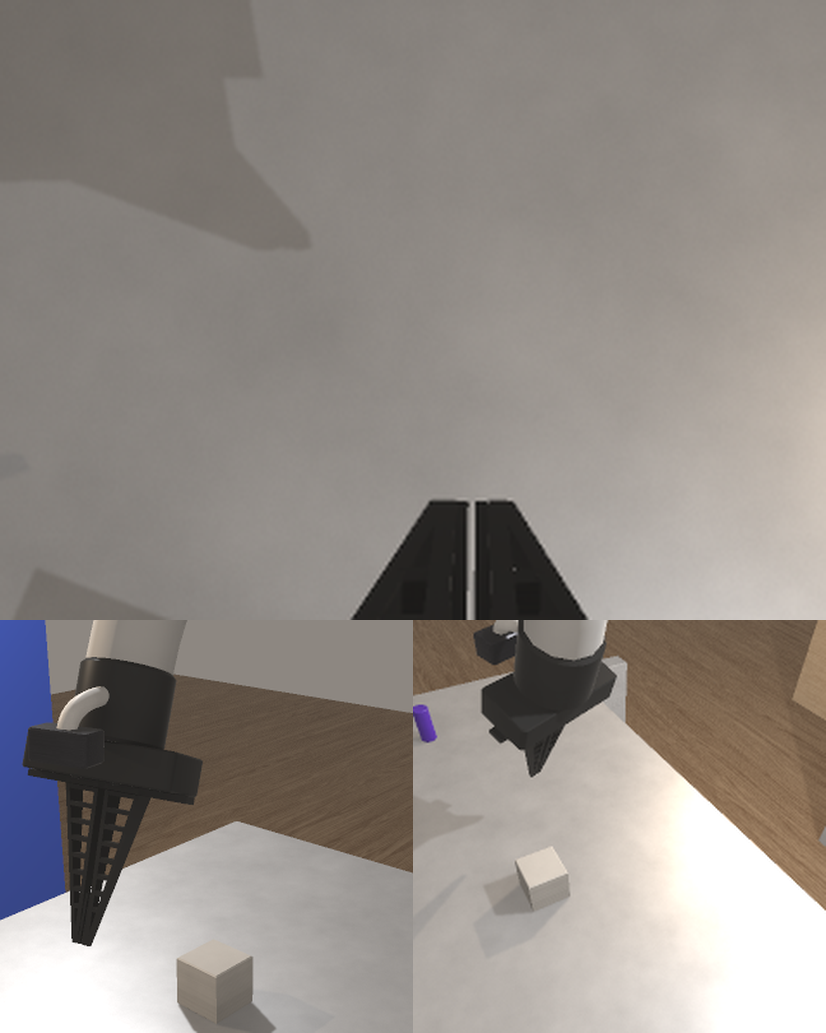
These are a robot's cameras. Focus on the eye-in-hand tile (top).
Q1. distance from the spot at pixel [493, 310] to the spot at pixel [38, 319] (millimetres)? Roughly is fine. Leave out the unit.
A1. 131

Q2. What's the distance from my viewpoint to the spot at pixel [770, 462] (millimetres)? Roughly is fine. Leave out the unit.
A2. 224

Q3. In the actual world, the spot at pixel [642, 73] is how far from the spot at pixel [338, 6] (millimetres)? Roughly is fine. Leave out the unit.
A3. 95

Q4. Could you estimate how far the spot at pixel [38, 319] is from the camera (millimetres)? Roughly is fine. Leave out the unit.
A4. 237

